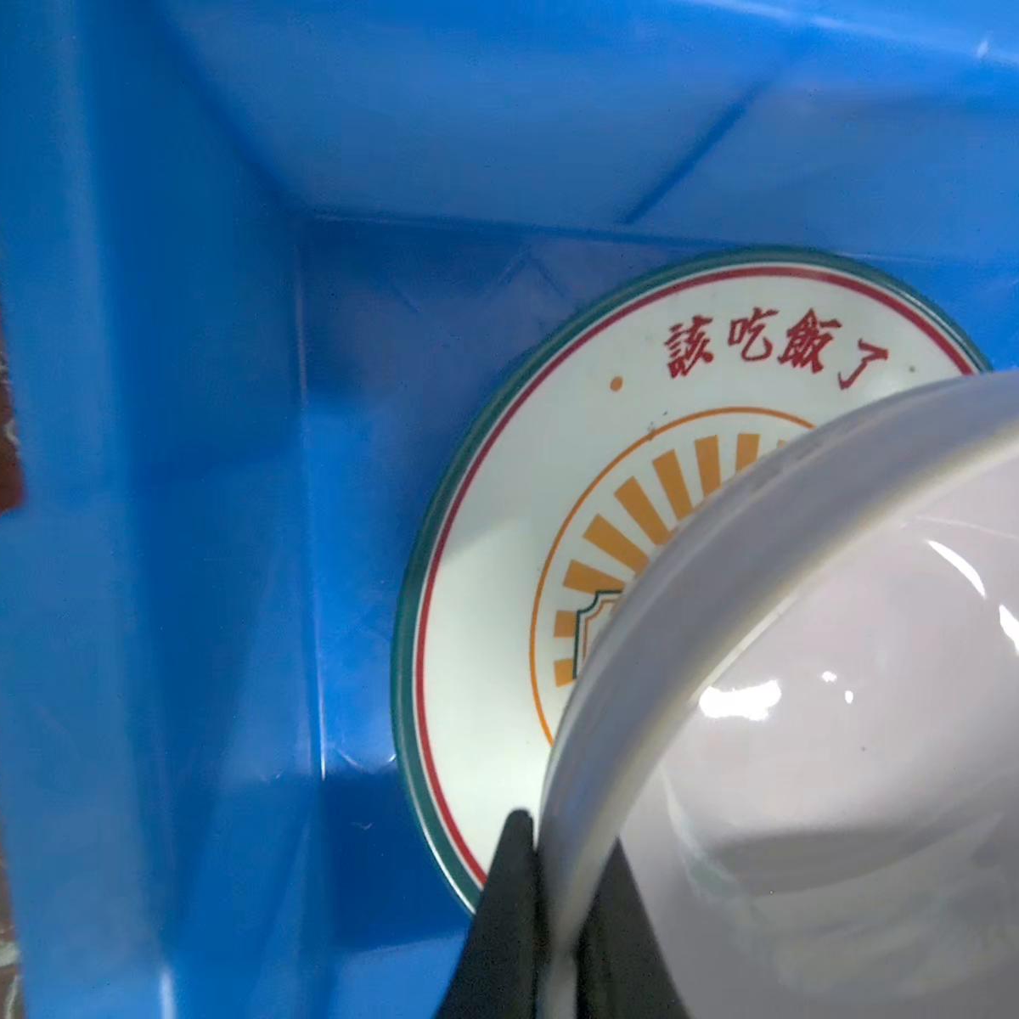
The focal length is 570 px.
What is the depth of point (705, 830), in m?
0.137
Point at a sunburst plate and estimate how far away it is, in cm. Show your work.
Pixel: (539, 494)
Edges: (395, 741), (853, 264)
Span in the image = √((853 − 395)² + (741 − 264)²) = 661 px
Physical span ≈ 16.3 cm
Distance = focal length × physical span ÷ span in the image = 570 × 16.3 ÷ 661 = 14.1 cm
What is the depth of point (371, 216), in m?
0.157
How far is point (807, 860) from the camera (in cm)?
14.1
